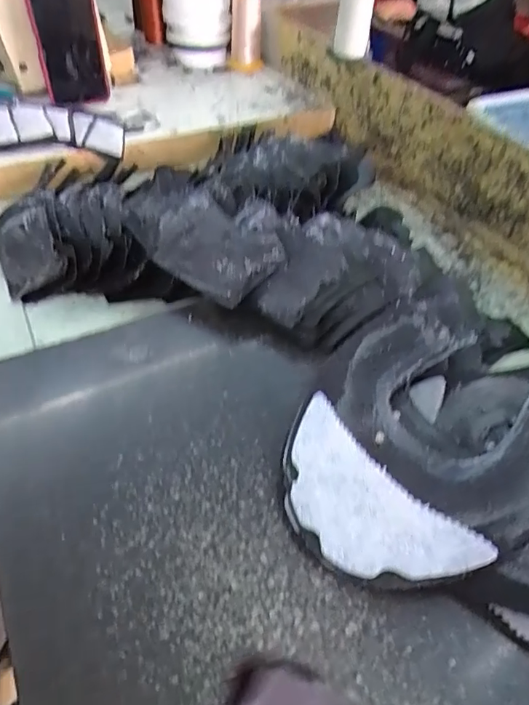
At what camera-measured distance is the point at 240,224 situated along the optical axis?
43.0 cm

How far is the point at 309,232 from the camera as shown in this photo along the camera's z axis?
0.426 meters

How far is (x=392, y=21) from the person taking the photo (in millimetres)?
2063

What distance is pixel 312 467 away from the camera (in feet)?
1.045

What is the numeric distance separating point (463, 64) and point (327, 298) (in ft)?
5.145

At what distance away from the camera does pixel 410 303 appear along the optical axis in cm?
39.5

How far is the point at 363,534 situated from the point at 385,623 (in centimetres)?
4.4

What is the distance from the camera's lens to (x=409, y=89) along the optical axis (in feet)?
1.965

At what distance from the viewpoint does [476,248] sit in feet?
1.932

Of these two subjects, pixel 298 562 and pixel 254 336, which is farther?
pixel 254 336

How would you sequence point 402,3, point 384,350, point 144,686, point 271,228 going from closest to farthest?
1. point 144,686
2. point 384,350
3. point 271,228
4. point 402,3

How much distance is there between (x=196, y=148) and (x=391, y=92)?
25.7cm

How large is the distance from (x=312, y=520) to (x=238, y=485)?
52 millimetres

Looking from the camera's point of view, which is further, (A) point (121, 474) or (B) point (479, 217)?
(B) point (479, 217)

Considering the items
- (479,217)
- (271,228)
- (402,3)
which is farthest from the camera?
(402,3)

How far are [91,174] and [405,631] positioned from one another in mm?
557

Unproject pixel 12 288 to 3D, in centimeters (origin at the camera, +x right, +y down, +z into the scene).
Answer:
(-23.6, -6.0, 48.5)

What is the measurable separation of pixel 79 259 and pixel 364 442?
0.313 m

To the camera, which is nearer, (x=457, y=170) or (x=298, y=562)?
(x=298, y=562)

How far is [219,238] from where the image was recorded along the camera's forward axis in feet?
1.411

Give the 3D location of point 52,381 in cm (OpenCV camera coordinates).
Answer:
(-15.5, 2.1, 38.2)

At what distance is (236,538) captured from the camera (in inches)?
11.86

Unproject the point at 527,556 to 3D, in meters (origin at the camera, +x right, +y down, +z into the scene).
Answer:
(0.141, 0.109, 0.283)
